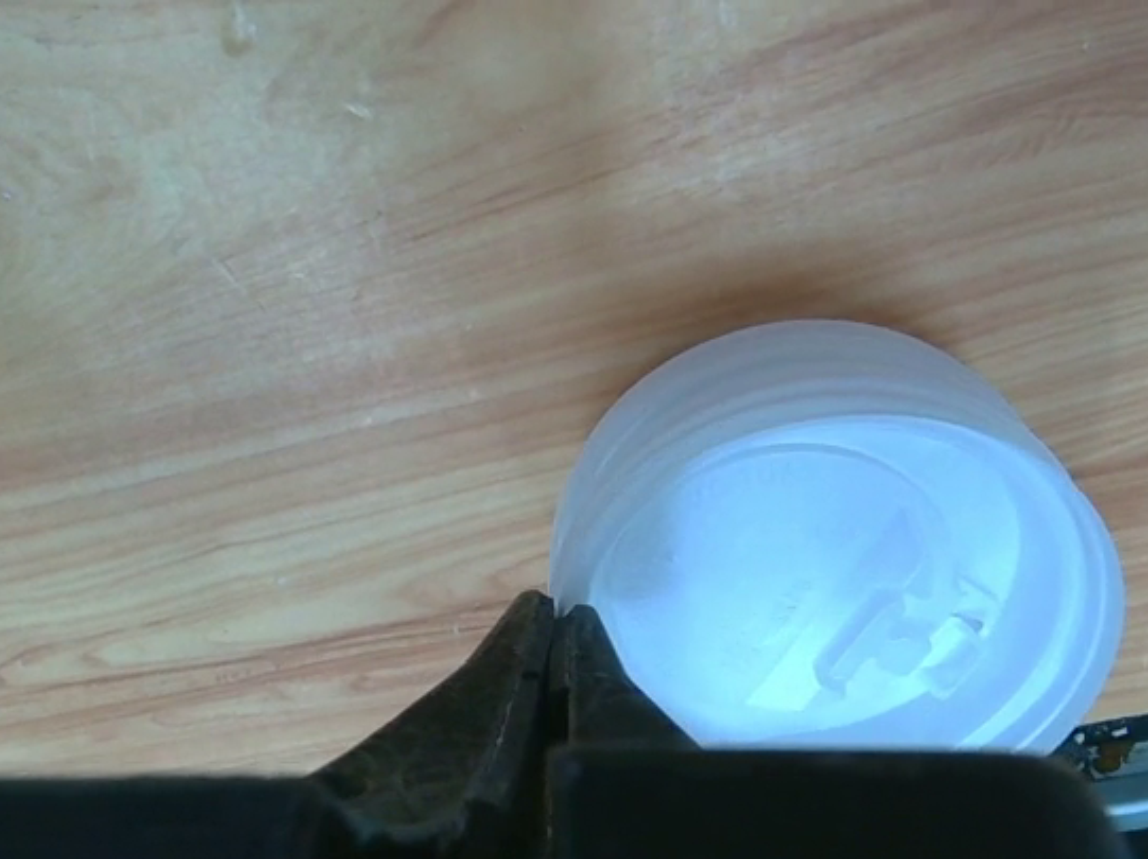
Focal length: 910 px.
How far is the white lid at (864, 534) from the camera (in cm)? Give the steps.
Real size ≈ 8.7 cm
Opposite edges: (557, 529), (1109, 539)
Size in pixels = √((1109 - 557)² + (539 - 529)²) = 552 px
Distance = focal length · real size / size in pixels = 910 · 8.7 / 552 = 14.3 cm
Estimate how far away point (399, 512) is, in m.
0.189
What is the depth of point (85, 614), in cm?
20.1
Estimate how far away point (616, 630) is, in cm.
15.2
